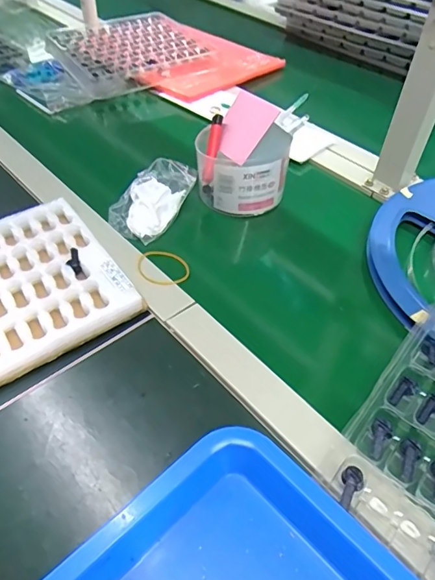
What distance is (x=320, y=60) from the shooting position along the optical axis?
3.215 feet

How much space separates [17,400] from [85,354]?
0.220ft

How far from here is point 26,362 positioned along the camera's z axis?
39.4cm

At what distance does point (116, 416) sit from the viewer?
1.242 ft

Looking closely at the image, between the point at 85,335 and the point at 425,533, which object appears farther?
the point at 85,335

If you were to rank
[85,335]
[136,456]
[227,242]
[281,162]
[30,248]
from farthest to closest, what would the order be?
[227,242], [281,162], [30,248], [85,335], [136,456]

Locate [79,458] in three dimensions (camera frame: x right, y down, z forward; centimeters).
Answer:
(-10.7, 13.0, 35.5)

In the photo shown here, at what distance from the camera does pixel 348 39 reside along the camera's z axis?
0.911 m

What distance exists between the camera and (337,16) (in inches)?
35.47

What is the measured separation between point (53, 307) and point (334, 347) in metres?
0.605

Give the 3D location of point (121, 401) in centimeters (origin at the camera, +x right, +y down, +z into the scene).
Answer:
(-8.0, 9.3, 38.5)

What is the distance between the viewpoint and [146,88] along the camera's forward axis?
777mm

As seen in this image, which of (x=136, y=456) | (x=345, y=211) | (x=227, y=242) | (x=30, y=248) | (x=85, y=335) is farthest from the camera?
(x=345, y=211)

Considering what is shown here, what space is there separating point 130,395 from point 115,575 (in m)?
0.134

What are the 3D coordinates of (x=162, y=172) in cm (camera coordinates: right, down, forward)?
(-6.7, -14.3, 56.2)

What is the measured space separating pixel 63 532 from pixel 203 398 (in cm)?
14.3

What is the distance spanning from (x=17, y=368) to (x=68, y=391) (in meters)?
0.047

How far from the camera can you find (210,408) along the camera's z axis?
15.46 inches

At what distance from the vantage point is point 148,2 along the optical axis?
3.083ft

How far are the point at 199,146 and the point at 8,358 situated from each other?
31.8 cm

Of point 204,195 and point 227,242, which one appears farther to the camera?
point 227,242

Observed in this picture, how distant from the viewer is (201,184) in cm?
56.8
